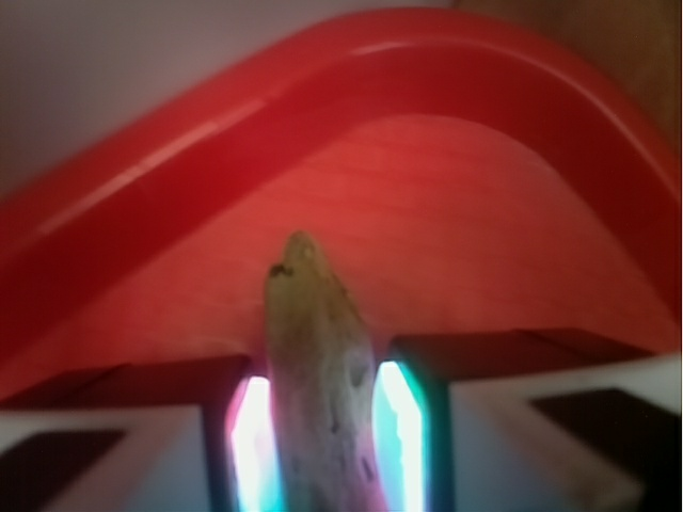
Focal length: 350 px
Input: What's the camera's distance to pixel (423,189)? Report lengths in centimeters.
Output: 8
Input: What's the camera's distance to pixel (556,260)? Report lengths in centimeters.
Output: 8
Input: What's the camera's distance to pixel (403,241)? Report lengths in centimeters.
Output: 8
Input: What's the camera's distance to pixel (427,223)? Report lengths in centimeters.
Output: 8
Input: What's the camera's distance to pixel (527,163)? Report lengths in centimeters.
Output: 8
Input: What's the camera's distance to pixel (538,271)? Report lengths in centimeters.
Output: 8
